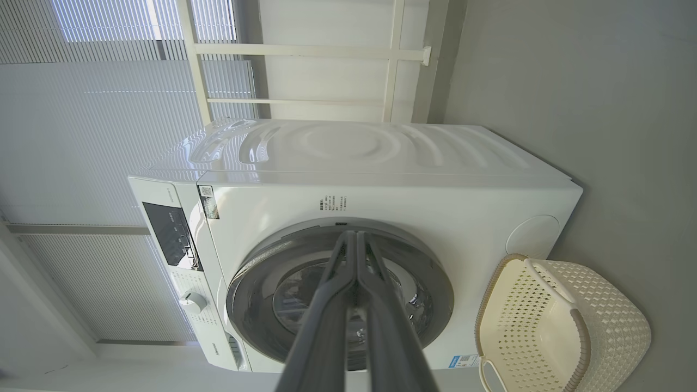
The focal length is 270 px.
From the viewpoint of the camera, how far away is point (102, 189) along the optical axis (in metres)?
1.330

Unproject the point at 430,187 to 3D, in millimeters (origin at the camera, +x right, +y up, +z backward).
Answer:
(135, 13, -433)

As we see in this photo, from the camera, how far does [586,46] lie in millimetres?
453

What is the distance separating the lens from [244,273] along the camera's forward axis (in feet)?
1.497

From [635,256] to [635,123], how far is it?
20.0 centimetres

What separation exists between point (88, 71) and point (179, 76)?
0.393 metres

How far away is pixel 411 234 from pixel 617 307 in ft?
0.973

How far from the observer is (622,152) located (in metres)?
0.398

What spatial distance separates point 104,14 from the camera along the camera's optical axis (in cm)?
97.4

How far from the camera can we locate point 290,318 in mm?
595

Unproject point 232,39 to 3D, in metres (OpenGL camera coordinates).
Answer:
(-0.451, 0.610, -1.028)

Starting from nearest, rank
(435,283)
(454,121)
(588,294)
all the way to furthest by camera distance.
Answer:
(588,294), (435,283), (454,121)

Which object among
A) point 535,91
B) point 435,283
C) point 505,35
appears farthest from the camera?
point 505,35

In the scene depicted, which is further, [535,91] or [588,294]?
[535,91]

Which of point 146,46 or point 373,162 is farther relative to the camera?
point 146,46

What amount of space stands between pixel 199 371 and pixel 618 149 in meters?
2.309

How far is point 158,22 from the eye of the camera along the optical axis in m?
0.995

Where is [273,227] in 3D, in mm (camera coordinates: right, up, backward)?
(-130, -56, -463)

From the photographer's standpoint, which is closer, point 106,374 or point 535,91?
point 535,91

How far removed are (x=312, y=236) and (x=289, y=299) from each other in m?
0.214

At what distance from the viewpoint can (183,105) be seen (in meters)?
1.144

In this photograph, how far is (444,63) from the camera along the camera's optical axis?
0.945 meters

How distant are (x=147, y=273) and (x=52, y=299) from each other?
0.713 m
